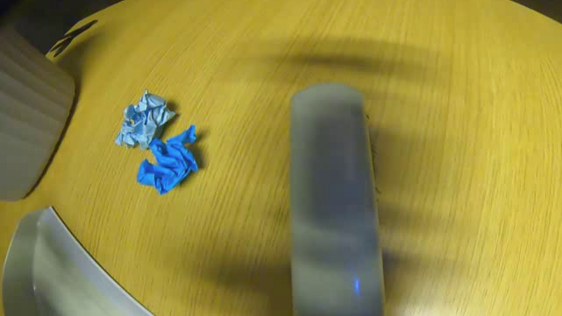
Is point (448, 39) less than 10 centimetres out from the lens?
no
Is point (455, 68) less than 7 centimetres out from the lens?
no
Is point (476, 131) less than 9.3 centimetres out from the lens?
no
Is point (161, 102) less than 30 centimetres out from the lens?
yes
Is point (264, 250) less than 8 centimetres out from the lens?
no
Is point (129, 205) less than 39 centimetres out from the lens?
yes
